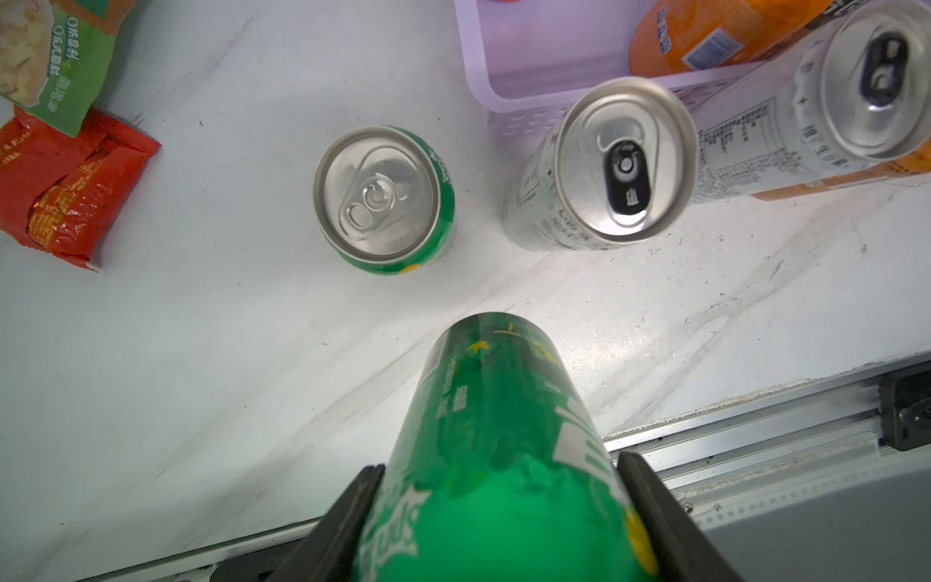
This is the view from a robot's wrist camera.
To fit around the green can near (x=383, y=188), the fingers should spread 5.8 centimetres.
